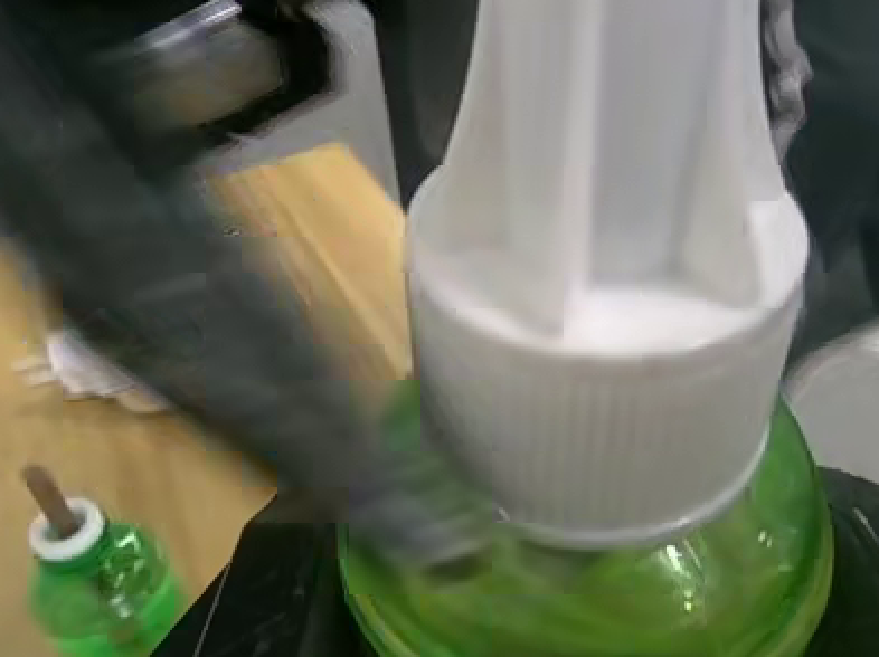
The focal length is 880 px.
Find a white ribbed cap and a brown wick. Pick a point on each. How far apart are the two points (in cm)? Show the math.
White ribbed cap: at (609, 231), depth ≈ 5.4 cm
Brown wick: at (41, 483), depth ≈ 24.5 cm
Difference in the image plane ≈ 13.7 cm
Depth difference = 24.5 − 5.4 = 19.1 cm
Total distance = √(difference in the image plane² + depth difference²) = √(13.7² + 19.1²) = 23.5 cm
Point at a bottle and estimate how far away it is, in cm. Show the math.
Location: (106, 595)
Edge pixels: (34, 614), (126, 523)
Apparent size = √((126 − 34)² + (614 − 523)²) = 129 px
Real size ≈ 3.7 cm
Depth = focal length × real size ÷ apparent size = 880 × 3.7 ÷ 129 = 25.2 cm
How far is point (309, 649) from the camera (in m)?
0.064
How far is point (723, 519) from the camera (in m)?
0.064
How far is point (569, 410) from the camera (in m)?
0.055
